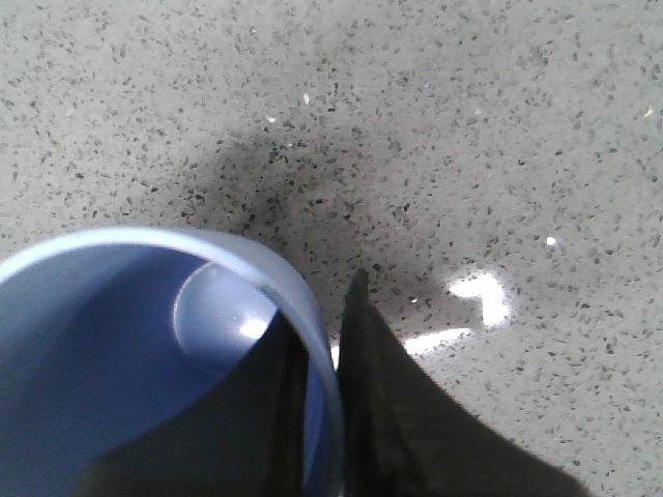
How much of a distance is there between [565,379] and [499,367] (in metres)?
0.024

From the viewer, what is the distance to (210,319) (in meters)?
0.196

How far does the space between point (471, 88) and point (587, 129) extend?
0.147 feet

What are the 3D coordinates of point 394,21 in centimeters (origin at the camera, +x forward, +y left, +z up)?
(19.4, -2.3, 7.7)

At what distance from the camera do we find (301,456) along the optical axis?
0.089 m

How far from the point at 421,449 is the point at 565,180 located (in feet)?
0.500

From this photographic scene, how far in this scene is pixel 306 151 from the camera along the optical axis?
0.644 ft

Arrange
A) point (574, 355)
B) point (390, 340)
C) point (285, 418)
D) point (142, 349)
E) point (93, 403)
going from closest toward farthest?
point (285, 418) → point (390, 340) → point (93, 403) → point (142, 349) → point (574, 355)

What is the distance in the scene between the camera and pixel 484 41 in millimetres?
191

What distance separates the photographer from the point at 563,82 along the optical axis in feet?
0.621

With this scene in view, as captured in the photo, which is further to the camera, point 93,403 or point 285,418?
point 93,403

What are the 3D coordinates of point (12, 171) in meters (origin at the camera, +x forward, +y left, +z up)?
(0.205, 0.128, 0.022)

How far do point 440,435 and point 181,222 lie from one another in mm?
154

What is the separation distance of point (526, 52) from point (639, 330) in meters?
0.111

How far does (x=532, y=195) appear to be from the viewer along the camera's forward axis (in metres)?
0.190

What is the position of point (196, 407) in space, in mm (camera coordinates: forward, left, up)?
(76, 20, -27)

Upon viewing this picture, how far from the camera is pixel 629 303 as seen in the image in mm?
188

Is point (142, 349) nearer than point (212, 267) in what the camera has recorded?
Yes

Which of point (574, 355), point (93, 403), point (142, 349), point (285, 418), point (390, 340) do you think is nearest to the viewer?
point (285, 418)

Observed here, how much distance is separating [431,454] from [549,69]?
6.58 inches

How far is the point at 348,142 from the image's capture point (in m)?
0.195

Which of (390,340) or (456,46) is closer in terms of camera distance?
(390,340)

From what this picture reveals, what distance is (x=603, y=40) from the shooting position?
0.188 meters
